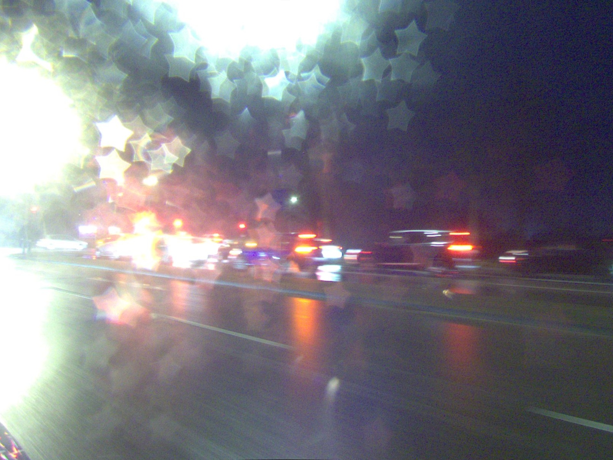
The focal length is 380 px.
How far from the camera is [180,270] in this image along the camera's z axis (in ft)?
47.3

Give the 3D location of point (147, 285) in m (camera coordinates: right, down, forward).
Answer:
(-4.66, 1.59, 11.00)

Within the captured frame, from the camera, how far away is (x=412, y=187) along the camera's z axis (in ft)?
125

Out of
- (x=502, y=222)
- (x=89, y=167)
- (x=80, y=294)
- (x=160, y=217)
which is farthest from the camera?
(x=160, y=217)

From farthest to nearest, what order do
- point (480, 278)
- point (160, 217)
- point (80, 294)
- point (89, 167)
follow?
point (160, 217) > point (89, 167) > point (480, 278) > point (80, 294)

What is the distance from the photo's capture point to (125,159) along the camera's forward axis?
39.2 meters

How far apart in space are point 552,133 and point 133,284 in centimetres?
3181

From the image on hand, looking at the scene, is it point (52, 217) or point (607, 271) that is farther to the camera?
point (52, 217)

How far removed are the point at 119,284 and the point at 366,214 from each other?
49.9 metres

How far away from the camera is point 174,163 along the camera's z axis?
4130 cm

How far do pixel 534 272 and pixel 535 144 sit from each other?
18908 mm

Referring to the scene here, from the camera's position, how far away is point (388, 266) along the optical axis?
14755 millimetres

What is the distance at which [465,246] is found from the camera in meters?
13.2

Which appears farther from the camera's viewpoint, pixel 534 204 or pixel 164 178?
pixel 164 178

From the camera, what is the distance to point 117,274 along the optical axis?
48.0 feet

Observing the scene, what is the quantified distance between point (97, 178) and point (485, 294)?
28.2 m

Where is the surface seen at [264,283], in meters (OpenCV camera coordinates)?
(-1.19, 1.46, 10.64)

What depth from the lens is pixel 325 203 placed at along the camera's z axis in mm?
29557

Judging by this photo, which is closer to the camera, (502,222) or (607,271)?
(607,271)

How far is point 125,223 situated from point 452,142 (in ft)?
107

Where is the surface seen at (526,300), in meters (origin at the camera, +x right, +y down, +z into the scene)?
(4.28, 1.34, 7.69)

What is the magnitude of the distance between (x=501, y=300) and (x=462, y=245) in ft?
19.0

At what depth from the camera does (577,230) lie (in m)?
32.1
